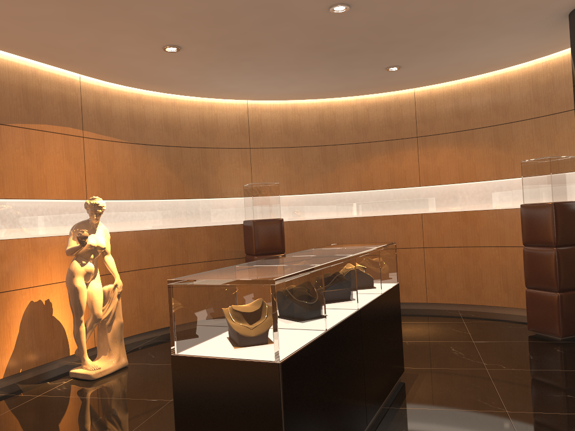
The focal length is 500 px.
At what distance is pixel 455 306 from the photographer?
7321 mm

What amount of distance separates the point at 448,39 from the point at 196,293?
14.0 ft

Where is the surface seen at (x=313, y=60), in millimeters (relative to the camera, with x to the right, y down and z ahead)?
(303, -1803, 5784)

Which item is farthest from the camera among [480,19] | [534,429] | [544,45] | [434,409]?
[544,45]

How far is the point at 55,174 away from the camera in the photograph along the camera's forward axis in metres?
5.53

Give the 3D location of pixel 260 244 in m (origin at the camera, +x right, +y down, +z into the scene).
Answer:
(-0.36, 0.39, 6.74)

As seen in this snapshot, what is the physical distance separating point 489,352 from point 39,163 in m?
5.13

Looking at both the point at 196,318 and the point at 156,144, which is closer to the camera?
the point at 196,318

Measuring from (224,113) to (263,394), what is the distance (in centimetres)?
578

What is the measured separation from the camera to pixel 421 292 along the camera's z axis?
24.6 ft

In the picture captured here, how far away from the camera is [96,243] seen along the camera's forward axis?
513 centimetres

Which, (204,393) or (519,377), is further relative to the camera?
(519,377)

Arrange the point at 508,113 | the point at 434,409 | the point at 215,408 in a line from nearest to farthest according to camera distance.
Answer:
the point at 215,408
the point at 434,409
the point at 508,113

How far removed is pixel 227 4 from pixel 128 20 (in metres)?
0.92

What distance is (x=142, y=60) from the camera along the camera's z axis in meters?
5.44

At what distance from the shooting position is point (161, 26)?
14.9 feet

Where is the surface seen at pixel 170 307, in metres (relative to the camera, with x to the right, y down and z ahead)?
(-0.58, 0.46, 2.48)

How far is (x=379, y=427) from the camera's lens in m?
3.47

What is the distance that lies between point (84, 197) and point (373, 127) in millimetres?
4307

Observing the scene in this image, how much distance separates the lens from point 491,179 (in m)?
6.90

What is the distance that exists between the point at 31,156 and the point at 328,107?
4.34 m

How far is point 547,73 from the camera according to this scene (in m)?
6.25
